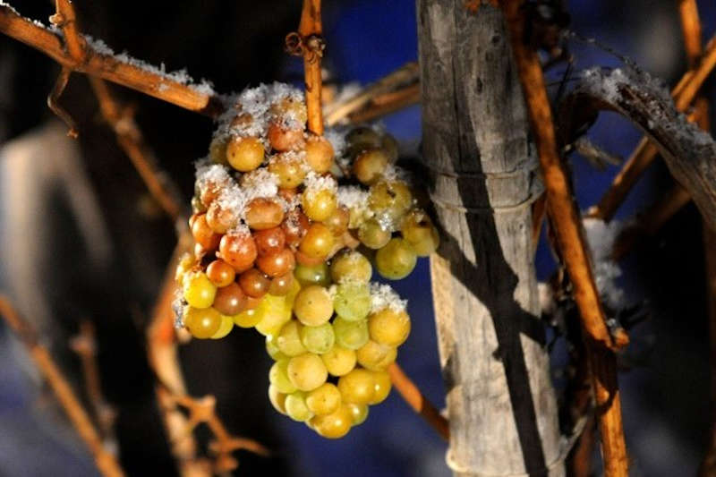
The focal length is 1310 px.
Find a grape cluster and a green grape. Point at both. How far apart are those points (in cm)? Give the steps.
Grape cluster: at (305, 255), depth ≈ 42.0 cm
Green grape: at (420, 233), depth ≈ 43.2 cm
Offset across the image ≈ 3.8 cm
Depth offset = 43.2 − 42.0 = 1.2 cm
Distance = √(offset across the image² + depth offset²) = √(3.8² + 1.2²) = 4.0 cm
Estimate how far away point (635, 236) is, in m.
0.51
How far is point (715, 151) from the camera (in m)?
0.39
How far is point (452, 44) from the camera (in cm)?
40.7
